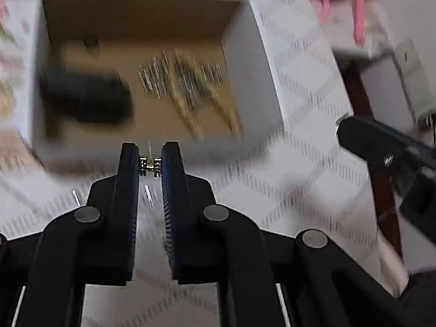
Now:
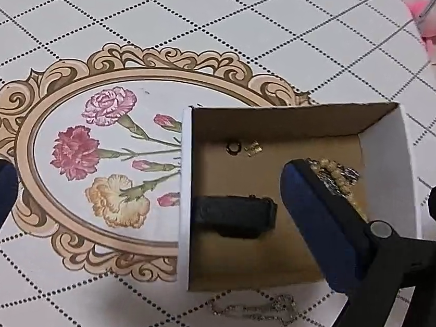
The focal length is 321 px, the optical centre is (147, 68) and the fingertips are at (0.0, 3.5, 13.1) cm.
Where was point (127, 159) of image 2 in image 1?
out of view
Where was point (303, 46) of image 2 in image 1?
out of view
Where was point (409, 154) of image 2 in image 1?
[262, 41]
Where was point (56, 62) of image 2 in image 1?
out of view
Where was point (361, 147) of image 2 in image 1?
[223, 50]
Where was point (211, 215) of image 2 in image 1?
[59, 86]
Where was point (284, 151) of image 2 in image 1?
[142, 48]
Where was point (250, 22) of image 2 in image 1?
out of view
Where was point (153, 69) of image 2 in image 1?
out of view
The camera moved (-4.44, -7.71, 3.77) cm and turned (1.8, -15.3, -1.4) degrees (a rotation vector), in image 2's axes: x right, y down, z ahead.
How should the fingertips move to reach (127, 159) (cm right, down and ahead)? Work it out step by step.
In image 1: out of view, so can't triangulate
Depth by eye ≈ 26.2 cm
Right of the camera ≈ -1.6 cm
Down from the camera ≈ 7.7 cm
From the fingertips = (right, down, depth) - fingertips = (-1.6, 7.7, 26.2) - (0.0, 3.5, 13.1) = (-1.6, 4.2, 13.1) cm
Is that point where the fingertips would close? no
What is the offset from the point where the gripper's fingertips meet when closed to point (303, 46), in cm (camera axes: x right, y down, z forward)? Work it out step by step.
In image 1: out of view, so can't triangulate
Depth by eye ≈ 30.5 cm
Right of the camera ≈ 16.3 cm
Down from the camera ≈ -2.3 cm
From the fingertips = (right, down, depth) - fingertips = (16.3, -2.3, 30.5) - (0.0, 3.5, 13.1) = (16.3, -5.8, 17.4) cm
Is that point where the fingertips would close? no
